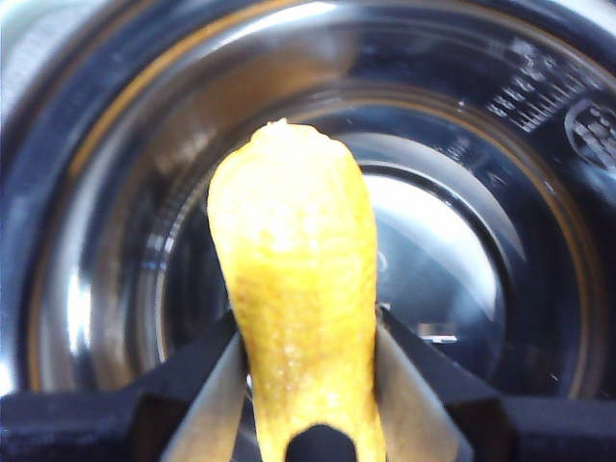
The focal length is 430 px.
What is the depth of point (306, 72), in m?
0.165
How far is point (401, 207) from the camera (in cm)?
21.8
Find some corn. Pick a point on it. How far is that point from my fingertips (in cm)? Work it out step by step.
Where the fingertips would meet: pixel (319, 333), depth: about 12.3 cm
Corn: pixel (294, 319), depth: about 9.8 cm
Ahead = object depth - fingertip depth = 9.8 - 12.3 = -2.5 cm
Right of the fingertips: about -0.6 cm
Down from the fingertips: about -0.9 cm
Distance = sqrt(ahead^2 + right^2 + down^2) = sqrt((-2.5)^2 + (-0.6)^2 + (-0.9)^2) = 2.7 cm
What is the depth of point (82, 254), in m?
0.145
